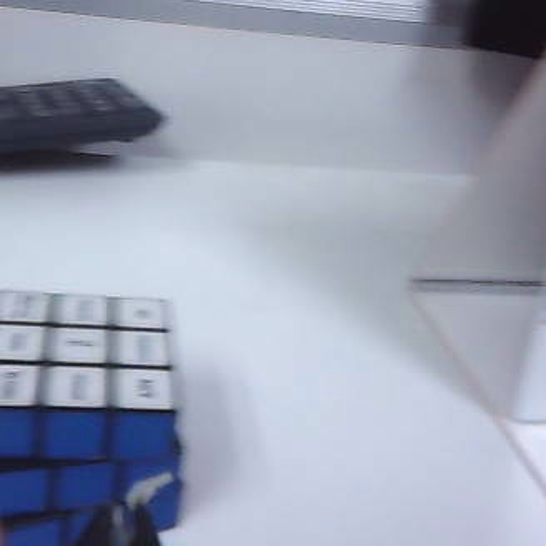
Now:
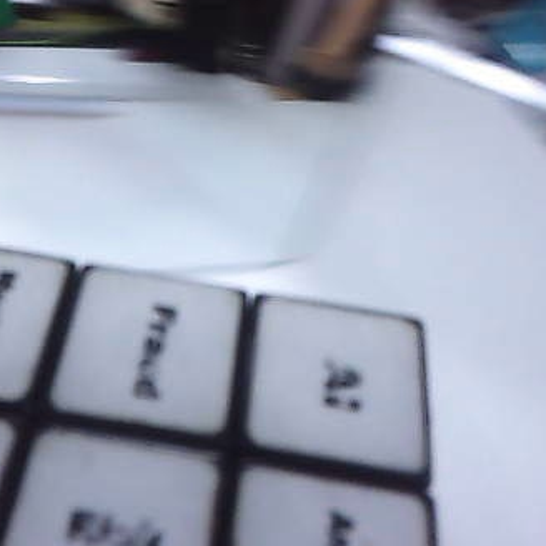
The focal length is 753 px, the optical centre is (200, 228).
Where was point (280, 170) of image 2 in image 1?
out of view
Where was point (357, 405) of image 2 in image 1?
moved
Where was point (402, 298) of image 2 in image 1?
out of view
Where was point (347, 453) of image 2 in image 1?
moved
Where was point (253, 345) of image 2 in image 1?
moved
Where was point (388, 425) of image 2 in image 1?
moved
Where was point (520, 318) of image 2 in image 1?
out of view
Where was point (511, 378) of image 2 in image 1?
out of view
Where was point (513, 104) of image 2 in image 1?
out of view
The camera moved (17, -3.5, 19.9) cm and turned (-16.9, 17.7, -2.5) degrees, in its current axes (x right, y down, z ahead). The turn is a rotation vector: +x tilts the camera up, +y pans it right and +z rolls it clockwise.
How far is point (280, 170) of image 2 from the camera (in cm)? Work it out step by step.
In image 1: out of view, so can't triangulate
Depth by eye ~ 29.2 cm
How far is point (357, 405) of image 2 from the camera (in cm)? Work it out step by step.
In image 1: it moved, so can't triangulate
Depth by eye ~ 8.1 cm
